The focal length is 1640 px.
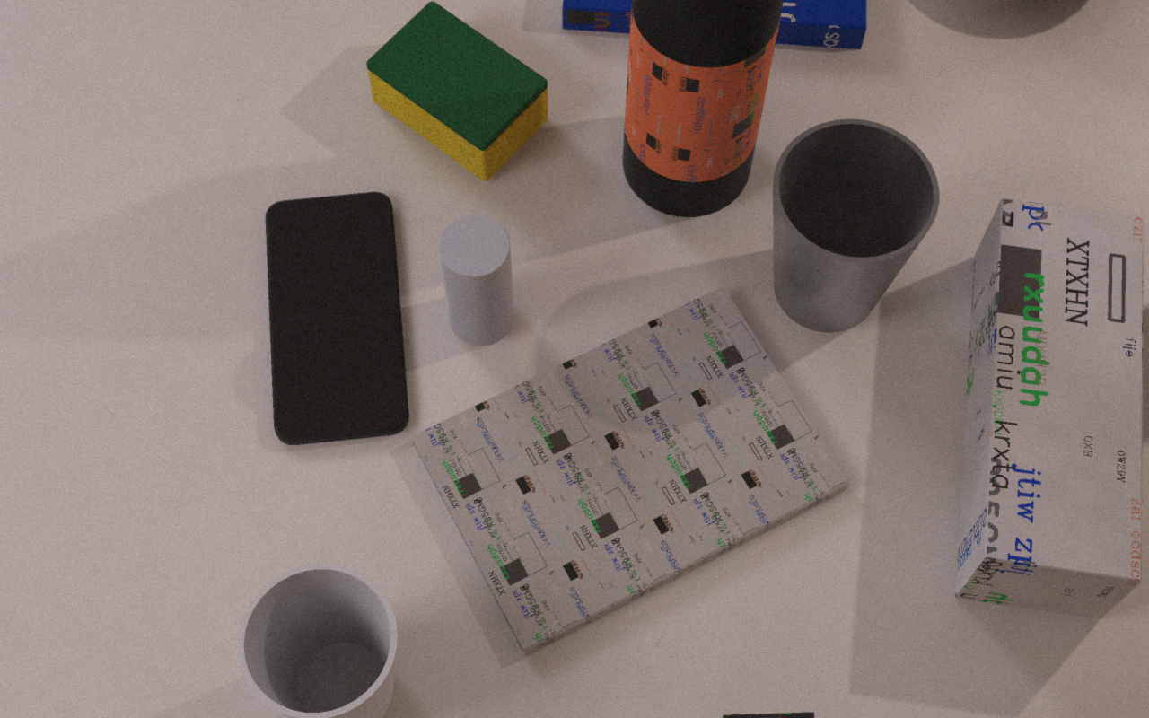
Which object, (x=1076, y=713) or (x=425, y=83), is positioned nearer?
(x=1076, y=713)

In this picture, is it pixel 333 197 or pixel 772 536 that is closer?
pixel 772 536

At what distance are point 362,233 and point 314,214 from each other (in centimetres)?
3.1

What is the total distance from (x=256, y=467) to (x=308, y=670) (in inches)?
4.66

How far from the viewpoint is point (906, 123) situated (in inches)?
38.61

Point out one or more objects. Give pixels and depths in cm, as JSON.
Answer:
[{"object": "cup", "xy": [849, 214], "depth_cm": 91.7}, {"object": "box", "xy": [1054, 412], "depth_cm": 82.9}]

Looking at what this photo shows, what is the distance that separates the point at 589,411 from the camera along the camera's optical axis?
890 mm

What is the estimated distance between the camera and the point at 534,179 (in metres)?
0.963

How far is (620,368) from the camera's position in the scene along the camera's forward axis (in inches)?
35.49

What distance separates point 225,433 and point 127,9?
29.5 centimetres

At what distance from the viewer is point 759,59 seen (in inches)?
32.65

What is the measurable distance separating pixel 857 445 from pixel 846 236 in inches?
4.87

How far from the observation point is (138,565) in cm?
86.3

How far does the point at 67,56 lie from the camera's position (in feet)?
3.274

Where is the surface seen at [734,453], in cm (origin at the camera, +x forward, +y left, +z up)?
(88.1, -8.6, -5.1)

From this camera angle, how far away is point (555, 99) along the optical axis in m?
0.987

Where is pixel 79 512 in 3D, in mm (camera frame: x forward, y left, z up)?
(875, 265, -82)

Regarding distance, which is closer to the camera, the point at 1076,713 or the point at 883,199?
the point at 1076,713
